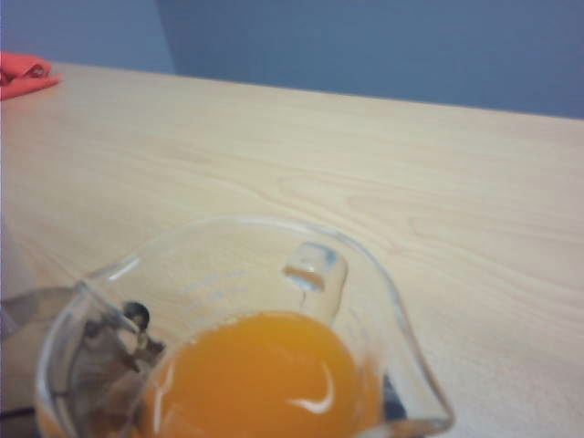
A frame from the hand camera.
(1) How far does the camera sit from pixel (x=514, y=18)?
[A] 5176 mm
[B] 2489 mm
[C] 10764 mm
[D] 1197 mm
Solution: D
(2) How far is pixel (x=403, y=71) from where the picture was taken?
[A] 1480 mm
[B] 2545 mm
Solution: A
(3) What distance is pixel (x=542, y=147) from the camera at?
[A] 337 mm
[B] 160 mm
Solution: A
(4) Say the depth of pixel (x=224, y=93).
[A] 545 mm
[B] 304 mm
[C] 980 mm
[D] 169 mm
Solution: A
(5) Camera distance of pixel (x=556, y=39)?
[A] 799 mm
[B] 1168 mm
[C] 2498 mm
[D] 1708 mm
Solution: B
